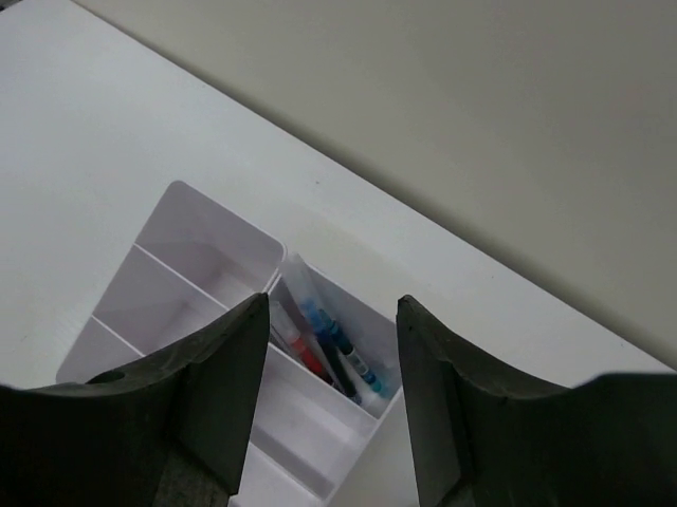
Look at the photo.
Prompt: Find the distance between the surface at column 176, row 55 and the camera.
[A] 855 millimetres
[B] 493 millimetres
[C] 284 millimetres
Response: B

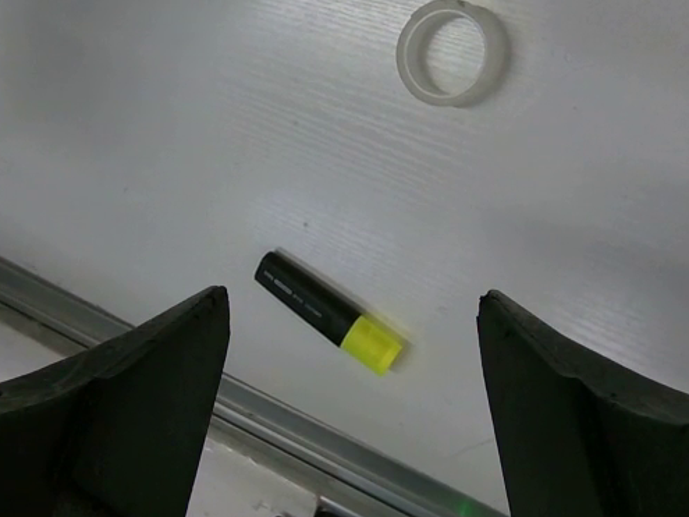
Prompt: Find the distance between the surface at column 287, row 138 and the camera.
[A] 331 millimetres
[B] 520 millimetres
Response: A

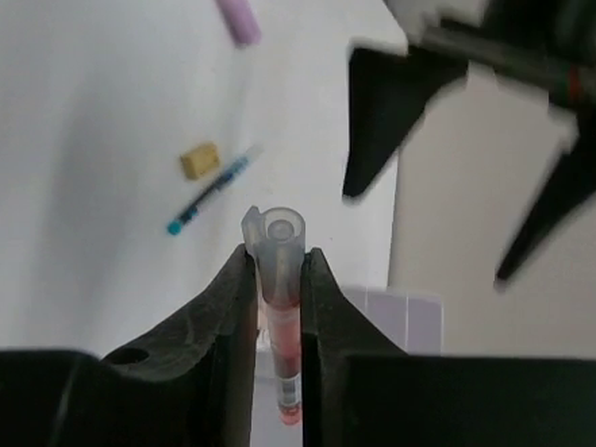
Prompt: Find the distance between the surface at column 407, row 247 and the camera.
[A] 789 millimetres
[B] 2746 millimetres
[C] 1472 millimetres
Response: A

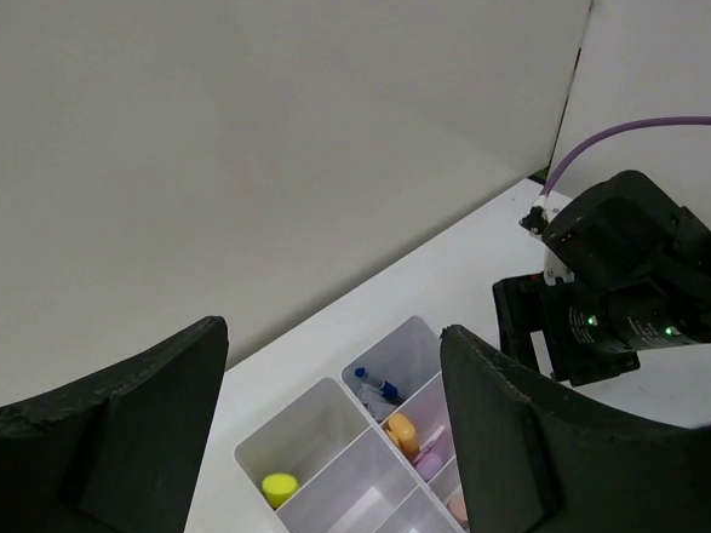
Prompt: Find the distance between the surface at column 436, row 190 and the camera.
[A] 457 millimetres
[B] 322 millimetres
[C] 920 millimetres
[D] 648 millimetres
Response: D

